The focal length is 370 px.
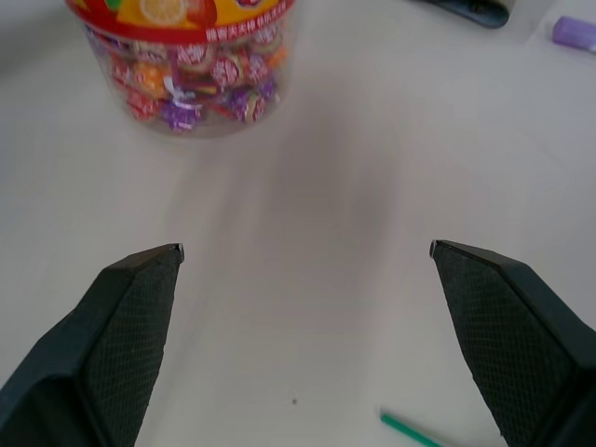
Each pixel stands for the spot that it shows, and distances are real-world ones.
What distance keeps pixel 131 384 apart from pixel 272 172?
19.3 centimetres

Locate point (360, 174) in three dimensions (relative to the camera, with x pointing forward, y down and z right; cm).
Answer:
(25.1, -3.3, 4.8)

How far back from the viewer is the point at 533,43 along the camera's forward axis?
1.104 feet

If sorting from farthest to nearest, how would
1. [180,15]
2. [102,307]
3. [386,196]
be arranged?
1. [386,196]
2. [180,15]
3. [102,307]

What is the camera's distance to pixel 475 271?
3.22 inches

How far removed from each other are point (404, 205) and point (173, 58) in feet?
0.538

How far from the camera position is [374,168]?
25.3 centimetres

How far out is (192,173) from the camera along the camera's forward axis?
9.70 inches

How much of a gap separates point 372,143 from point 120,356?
0.232 m

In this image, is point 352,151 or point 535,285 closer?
point 535,285

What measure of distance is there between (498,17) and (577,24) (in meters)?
0.076

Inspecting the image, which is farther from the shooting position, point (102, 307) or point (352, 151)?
point (352, 151)

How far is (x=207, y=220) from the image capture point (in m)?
0.229

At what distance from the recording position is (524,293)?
6.7 cm

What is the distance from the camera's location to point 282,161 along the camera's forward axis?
10.04 inches

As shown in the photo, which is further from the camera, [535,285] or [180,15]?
[180,15]

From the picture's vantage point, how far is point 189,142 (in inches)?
10.19

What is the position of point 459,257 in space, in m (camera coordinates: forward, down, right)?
(0.090, 0.008, 0.042)

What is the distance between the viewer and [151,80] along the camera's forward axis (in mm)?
208

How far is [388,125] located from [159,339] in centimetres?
23.5

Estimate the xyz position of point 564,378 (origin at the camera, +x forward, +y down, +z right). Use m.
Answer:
(0.057, 0.025, 0.043)

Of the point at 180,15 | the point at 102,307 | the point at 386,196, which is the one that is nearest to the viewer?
the point at 102,307

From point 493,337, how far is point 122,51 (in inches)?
8.37
